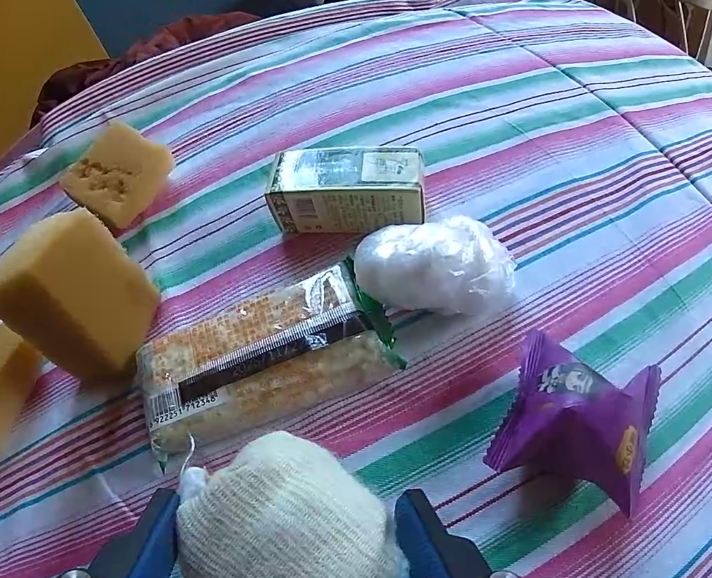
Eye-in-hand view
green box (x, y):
(347, 189)
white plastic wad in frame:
1
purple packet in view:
1
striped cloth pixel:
(613, 123)
